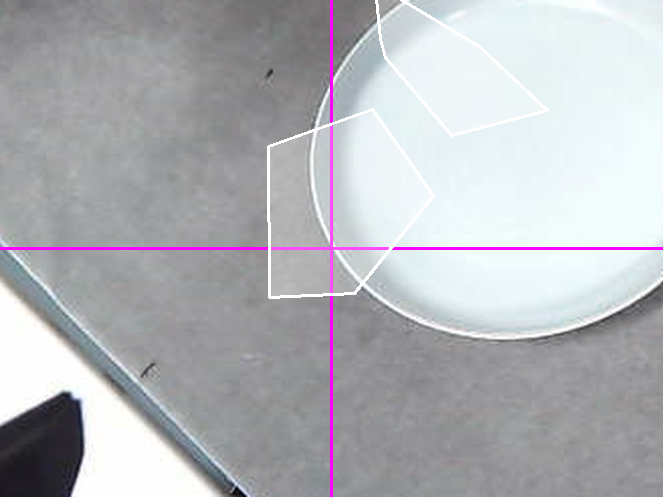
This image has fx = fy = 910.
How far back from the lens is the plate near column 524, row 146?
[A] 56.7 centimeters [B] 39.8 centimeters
[B]
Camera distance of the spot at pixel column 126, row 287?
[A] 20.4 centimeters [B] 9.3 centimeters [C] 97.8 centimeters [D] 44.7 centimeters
[D]
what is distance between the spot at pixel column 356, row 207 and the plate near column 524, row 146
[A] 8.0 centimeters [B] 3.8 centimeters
[A]
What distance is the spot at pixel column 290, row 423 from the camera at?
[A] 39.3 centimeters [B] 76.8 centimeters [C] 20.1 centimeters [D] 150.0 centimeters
[A]
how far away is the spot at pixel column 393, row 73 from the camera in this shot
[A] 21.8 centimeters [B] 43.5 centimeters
[B]
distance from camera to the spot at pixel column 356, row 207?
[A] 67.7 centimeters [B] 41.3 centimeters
[B]
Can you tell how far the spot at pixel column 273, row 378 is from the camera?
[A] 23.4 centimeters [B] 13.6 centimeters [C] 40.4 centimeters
[C]
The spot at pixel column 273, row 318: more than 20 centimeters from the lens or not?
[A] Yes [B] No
[A]
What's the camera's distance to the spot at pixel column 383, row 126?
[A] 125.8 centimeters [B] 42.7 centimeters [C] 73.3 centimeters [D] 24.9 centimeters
[B]
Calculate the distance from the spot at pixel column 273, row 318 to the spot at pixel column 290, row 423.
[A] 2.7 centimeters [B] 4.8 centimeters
[B]
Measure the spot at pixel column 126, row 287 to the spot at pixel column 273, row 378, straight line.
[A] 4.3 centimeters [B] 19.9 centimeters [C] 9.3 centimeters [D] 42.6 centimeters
[C]
